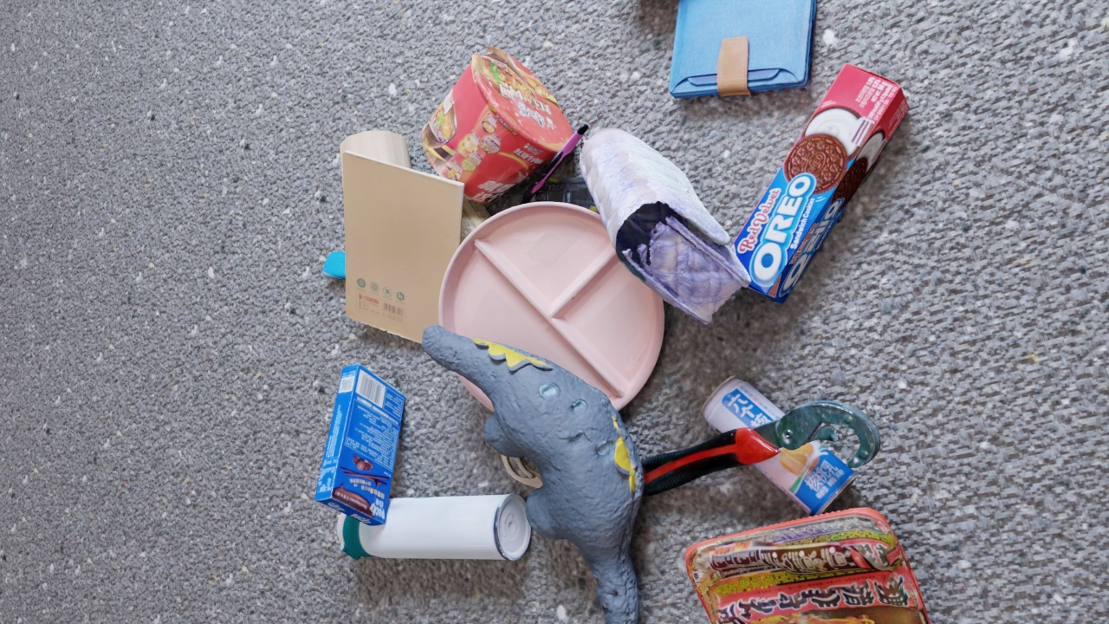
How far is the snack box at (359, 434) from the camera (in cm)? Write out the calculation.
Endpoints: (378, 377), (348, 515)
Real span ≈ 15.4 cm
Span in pixels = √((378 - 348)² + (515 - 377)²) = 141 px
Focal length ≈ 800 px
Distance from the camera = focal length × real span / span in pixels = 800 × 15.4 / 141 = 87.4 cm
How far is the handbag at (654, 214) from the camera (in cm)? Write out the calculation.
Endpoints: (591, 135), (716, 311)
Real span ≈ 18.8 cm
Span in pixels = √((716 - 591)² + (311 - 135)²) = 216 px
Distance from the camera = focal length × real span / span in pixels = 800 × 18.8 / 216 = 69.6 cm
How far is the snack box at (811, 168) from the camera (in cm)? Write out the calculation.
Endpoints: (882, 77), (752, 289)
Real span ≈ 21.9 cm
Span in pixels = √((882 - 752)² + (289 - 77)²) = 249 px
Distance from the camera = focal length × real span / span in pixels = 800 × 21.9 / 249 = 70.4 cm
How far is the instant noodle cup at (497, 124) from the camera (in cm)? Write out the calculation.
Endpoints: (439, 175), (538, 78)
Real span ≈ 14.5 cm
Span in pixels = √((538 - 439)² + (175 - 78)²) = 139 px
Distance from the camera = focal length × real span / span in pixels = 800 × 14.5 / 139 = 83.5 cm
